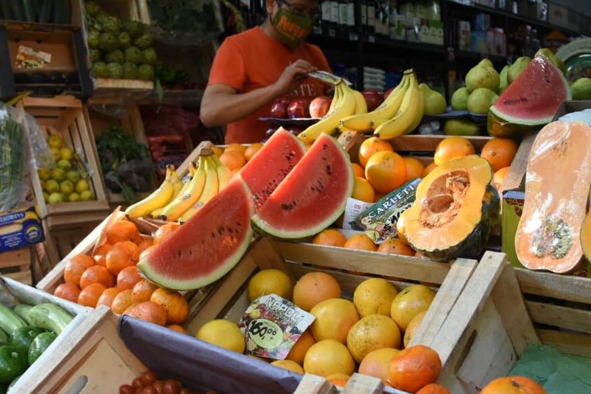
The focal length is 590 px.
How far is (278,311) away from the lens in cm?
158

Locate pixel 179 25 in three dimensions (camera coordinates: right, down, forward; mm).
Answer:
(-843, -1251, 4373)

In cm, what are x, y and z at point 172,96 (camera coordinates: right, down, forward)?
(-89, -73, 434)

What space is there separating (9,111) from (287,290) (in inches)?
107

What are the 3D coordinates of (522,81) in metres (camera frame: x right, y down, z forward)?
(0.74, -0.38, 1.93)

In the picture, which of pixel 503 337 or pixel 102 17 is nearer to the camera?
pixel 503 337

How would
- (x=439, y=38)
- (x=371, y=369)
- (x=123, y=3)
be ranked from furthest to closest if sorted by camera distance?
(x=439, y=38) > (x=123, y=3) > (x=371, y=369)

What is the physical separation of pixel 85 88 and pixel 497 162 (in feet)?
9.80

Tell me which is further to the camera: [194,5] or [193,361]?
[194,5]

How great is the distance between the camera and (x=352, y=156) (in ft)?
7.21

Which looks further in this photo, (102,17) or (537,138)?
(102,17)

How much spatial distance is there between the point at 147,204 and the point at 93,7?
234cm

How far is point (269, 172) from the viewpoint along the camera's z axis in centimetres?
213

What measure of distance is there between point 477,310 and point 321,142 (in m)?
0.93

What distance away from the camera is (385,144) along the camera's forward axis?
2.11 m

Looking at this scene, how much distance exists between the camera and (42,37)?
4046mm

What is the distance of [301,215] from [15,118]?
8.52ft

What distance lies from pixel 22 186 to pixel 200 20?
1.75m

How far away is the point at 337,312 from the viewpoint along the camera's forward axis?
1.49 metres

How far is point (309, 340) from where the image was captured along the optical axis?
152 centimetres

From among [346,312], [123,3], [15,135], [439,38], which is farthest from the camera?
[439,38]

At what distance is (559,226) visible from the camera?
50.1 inches

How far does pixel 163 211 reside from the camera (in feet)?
7.43
